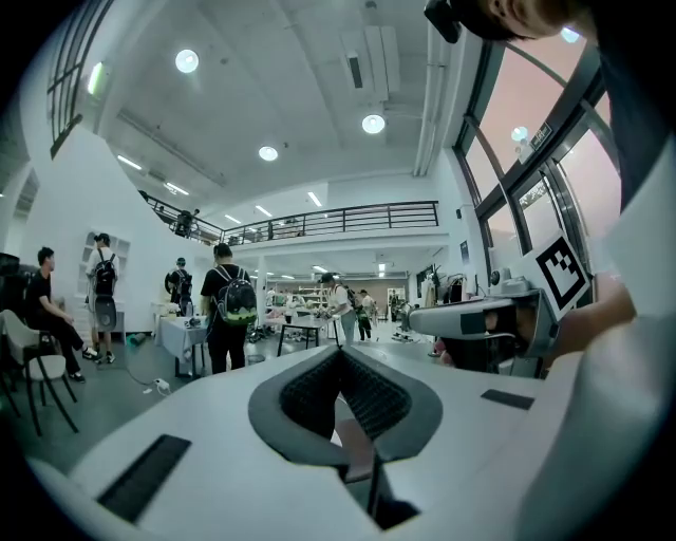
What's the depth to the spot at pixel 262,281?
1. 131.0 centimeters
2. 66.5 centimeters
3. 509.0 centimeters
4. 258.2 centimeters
3
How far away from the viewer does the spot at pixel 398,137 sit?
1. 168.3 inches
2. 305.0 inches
1
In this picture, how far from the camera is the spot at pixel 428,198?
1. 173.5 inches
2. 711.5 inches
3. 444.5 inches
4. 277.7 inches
1
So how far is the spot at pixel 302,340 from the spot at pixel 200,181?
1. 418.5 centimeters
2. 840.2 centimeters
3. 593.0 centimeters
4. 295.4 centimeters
2
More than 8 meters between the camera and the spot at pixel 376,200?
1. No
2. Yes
1
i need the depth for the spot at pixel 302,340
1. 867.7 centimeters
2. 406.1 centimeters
2
